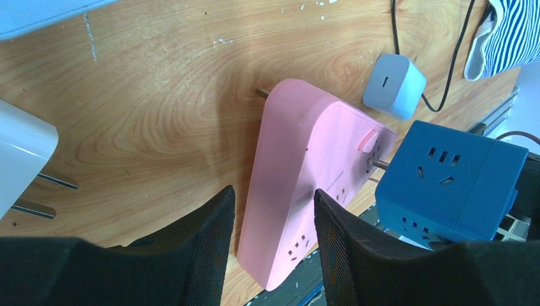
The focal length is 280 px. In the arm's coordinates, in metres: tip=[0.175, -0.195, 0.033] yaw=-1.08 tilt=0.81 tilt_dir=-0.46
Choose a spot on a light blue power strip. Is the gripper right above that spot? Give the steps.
Light blue power strip: at (27, 15)
Spot straight below the gripper: (273, 189)
Gap right in the picture ≈ -0.081 m
Gap up in the picture ≈ 0.083 m
Picture right, in the arm's axes = (cos(yaw), sin(yaw)) = (cos(-1.08), sin(-1.08)) = (0.471, -0.882)
Picture up, in the arm's axes = (-sin(yaw), cos(yaw)) = (0.882, 0.471)
Move = gap right * picture right + gap up * picture up = -0.081 * (0.471, -0.882) + 0.083 * (0.882, 0.471) = (0.035, 0.111) m
New position = tip + move = (0.175, -0.195) + (0.035, 0.111) = (0.210, -0.084) m
Distance to move = sqrt(0.035^2 + 0.111^2) = 0.116 m
Lined up (within 0.02 m)? 0.116 >= 0.02, so no
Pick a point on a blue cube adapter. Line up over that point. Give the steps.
Blue cube adapter: at (447, 192)
Spot straight below the gripper: (273, 189)
Gap right in the picture ≈ 0.068 m
Gap up in the picture ≈ 0.002 m
Picture right, in the arm's axes = (cos(yaw), sin(yaw)) = (cos(-1.08), sin(-1.08)) = (0.471, -0.882)
Picture up, in the arm's axes = (-sin(yaw), cos(yaw)) = (0.882, 0.471)
Move = gap right * picture right + gap up * picture up = 0.068 * (0.471, -0.882) + 0.002 * (0.882, 0.471) = (0.034, -0.059) m
New position = tip + move = (0.175, -0.195) + (0.034, -0.059) = (0.209, -0.254) m
Distance to move = sqrt(0.034^2 + (-0.059)^2) = 0.068 m
Lined up before the move (within 0.02 m)? 0.068 >= 0.02, so no
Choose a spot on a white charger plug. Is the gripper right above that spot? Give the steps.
White charger plug: at (396, 83)
Spot straight below the gripper: (273, 189)
Gap right in the picture ≈ 0.120 m
Gap up in the picture ≈ 0.044 m
Picture right, in the arm's axes = (cos(yaw), sin(yaw)) = (cos(-1.08), sin(-1.08)) = (0.471, -0.882)
Picture up, in the arm's axes = (-sin(yaw), cos(yaw)) = (0.882, 0.471)
Move = gap right * picture right + gap up * picture up = 0.120 * (0.471, -0.882) + 0.044 * (0.882, 0.471) = (0.095, -0.085) m
New position = tip + move = (0.175, -0.195) + (0.095, -0.085) = (0.270, -0.280) m
Distance to move = sqrt(0.095^2 + (-0.085)^2) = 0.127 m
Lined up (within 0.02 m)? 0.127 >= 0.02, so no
